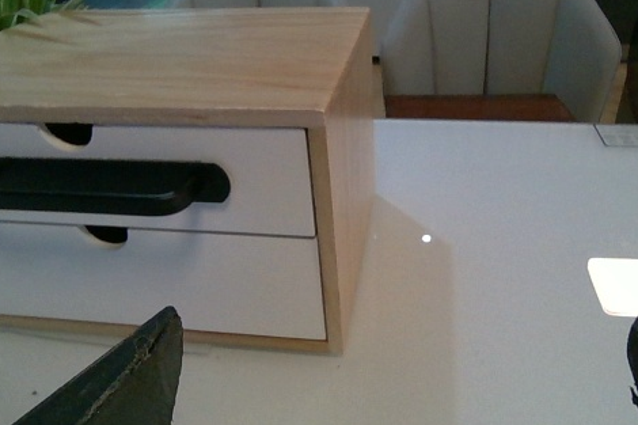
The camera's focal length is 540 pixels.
How far from the tips of my gripper is the drawer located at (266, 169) (cm)? Reply in plain English.
The Euclidean distance from the gripper fingertips to the drawer is 25.7 centimetres.
Does the TCP fall short of the handle after 10 centimetres along its heading? True or false?
true
To grab the handle, do I steer left or right? Reply in plain English.
Relative to the gripper, the handle is on the left.
